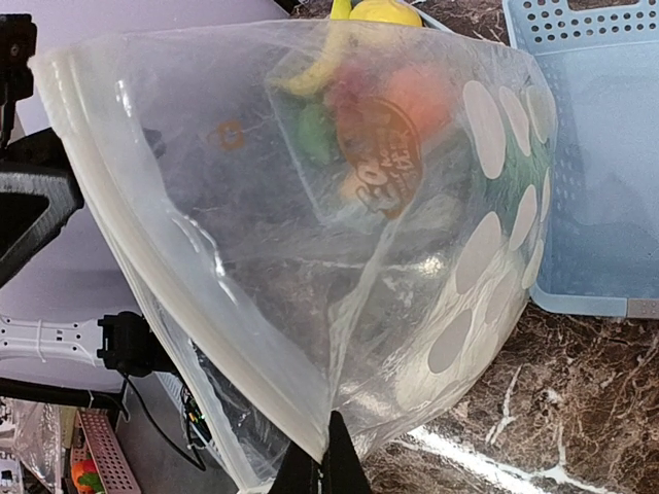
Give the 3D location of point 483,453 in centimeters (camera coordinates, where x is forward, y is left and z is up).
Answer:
(23.9, -13.7, -17.2)

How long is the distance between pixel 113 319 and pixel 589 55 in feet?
2.218

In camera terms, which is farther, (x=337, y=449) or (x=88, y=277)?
(x=88, y=277)

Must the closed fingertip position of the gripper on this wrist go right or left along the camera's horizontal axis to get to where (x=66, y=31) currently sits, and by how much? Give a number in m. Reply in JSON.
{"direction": "left", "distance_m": 0.443}

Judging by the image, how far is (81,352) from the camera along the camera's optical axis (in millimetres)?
394

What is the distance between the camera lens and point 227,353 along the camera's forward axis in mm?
51

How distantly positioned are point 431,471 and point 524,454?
0.085 meters

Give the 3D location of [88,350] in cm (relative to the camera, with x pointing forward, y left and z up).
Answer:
(39.6, 31.6, -14.0)

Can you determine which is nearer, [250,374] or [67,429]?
[250,374]

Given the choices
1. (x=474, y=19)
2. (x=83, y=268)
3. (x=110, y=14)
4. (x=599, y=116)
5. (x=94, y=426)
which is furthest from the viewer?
(x=94, y=426)

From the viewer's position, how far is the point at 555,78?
27.5cm

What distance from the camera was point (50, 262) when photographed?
531 mm

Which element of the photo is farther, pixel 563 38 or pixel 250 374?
pixel 563 38

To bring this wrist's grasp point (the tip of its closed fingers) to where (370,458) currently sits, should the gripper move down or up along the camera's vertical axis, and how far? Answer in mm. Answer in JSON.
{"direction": "down", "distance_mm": 153}

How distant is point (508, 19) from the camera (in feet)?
0.782

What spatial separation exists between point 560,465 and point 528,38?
39.5 centimetres

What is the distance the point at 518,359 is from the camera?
0.248 m

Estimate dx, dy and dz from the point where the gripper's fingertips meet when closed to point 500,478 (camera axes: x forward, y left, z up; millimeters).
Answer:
(128, -149, -138)

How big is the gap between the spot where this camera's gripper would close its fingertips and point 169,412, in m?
0.564

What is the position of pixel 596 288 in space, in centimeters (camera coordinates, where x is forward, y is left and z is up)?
(21.8, -21.9, -3.2)

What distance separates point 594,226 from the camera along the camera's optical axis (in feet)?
0.753

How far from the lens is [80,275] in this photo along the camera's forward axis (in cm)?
57.9

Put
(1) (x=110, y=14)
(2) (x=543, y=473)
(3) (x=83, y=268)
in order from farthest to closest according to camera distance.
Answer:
(3) (x=83, y=268) > (1) (x=110, y=14) > (2) (x=543, y=473)

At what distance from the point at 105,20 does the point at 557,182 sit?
2.382 feet

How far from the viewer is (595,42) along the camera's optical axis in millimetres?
243

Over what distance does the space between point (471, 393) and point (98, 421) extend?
82.0cm

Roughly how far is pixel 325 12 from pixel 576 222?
585mm
